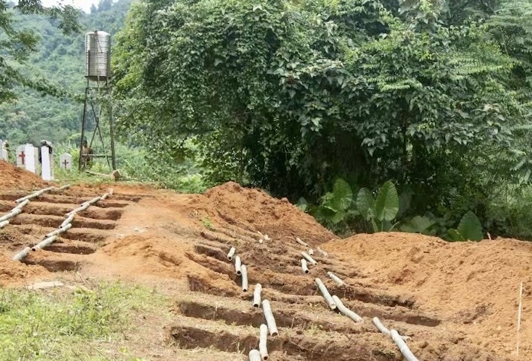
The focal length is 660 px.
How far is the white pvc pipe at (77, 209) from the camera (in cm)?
675.4
